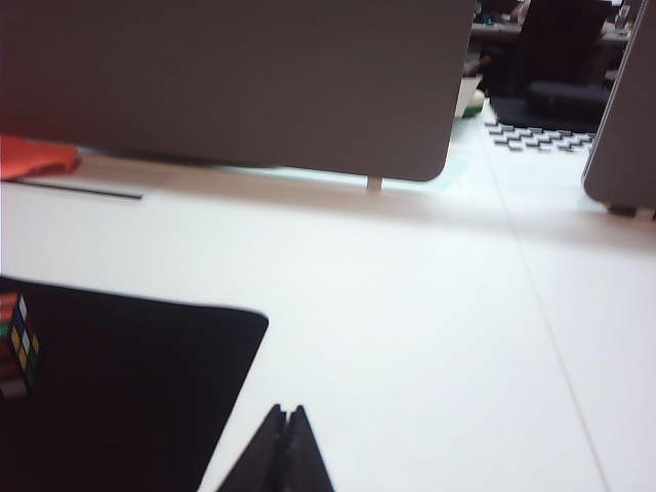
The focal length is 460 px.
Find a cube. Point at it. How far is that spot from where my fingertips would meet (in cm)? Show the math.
Where the fingertips would meet: pixel (290, 426), depth ≈ 9.6 cm
Cube: pixel (18, 340), depth ≈ 34.6 cm
Forward = object depth − fingertip depth = 34.6 − 9.6 = 25.0 cm
Right of the fingertips ≈ -22.4 cm
Down from the fingertips ≈ 3.4 cm
Distance = √(forward² + right² + down²) = √(25.0² + (-22.4)² + 3.4²) = 33.7 cm
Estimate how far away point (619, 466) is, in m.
0.33
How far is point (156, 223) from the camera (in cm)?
60.5
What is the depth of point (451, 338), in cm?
44.4
